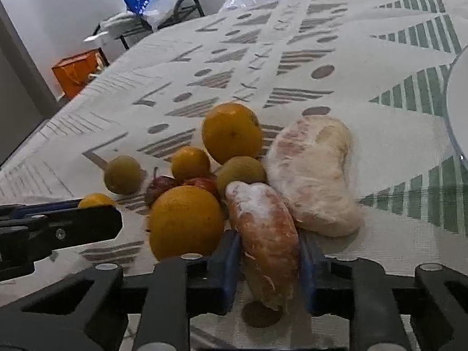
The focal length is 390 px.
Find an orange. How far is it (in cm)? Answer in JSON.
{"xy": [230, 124], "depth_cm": 22.8}
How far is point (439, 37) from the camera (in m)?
0.29
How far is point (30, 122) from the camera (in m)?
2.47
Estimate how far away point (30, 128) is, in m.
2.48
